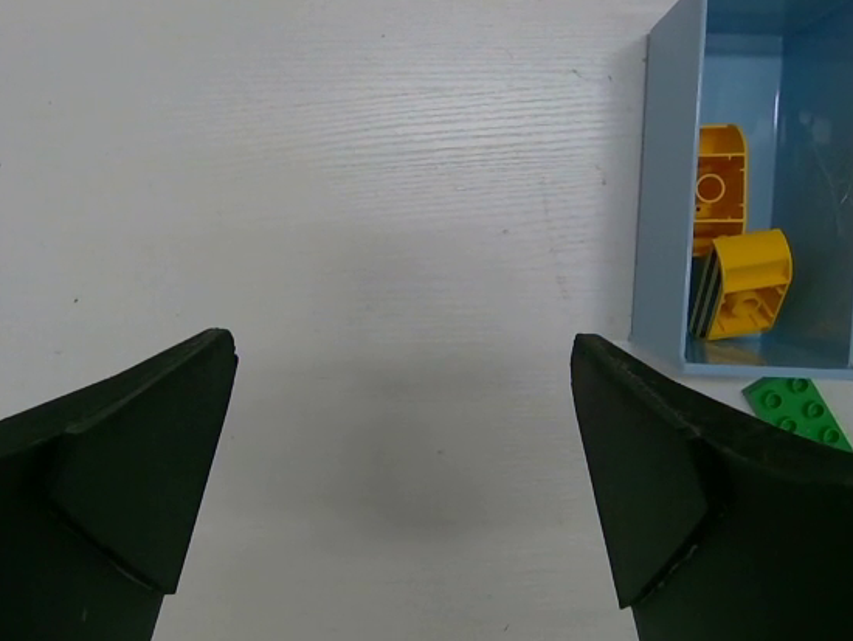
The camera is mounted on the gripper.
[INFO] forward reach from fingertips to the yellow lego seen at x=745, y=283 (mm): 92
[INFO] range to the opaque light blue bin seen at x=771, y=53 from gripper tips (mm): 282
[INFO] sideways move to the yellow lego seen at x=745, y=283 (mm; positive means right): 152
